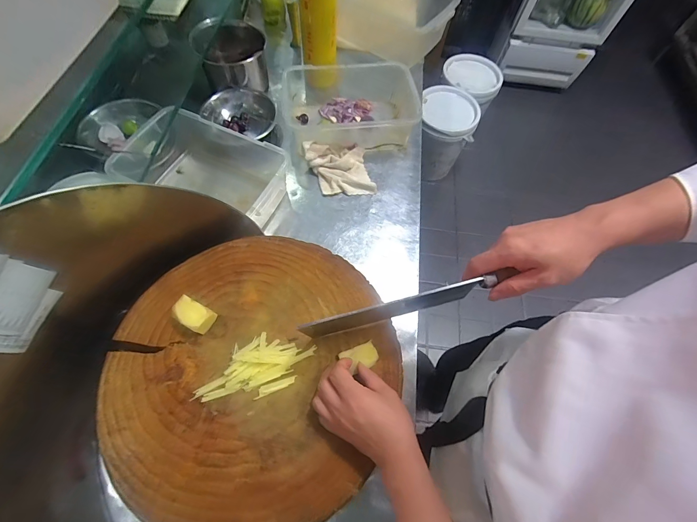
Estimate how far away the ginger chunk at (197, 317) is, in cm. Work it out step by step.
Edge pixels: (174, 304), (211, 326)
Actual size ≈ 6.4 cm
Size in pixels = √((211 − 174)² + (326 − 304)²) = 43 px
Focal length ≈ 310 px
Depth = focal length × actual size / size in pixels = 310 × 6.4 / 43 = 46.1 cm
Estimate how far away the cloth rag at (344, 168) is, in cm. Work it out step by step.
Edge pixels: (303, 143), (376, 192)
Actual size ≈ 20.5 cm
Size in pixels = √((376 − 303)² + (192 − 143)²) = 88 px
Depth = focal length × actual size / size in pixels = 310 × 20.5 / 88 = 72.2 cm
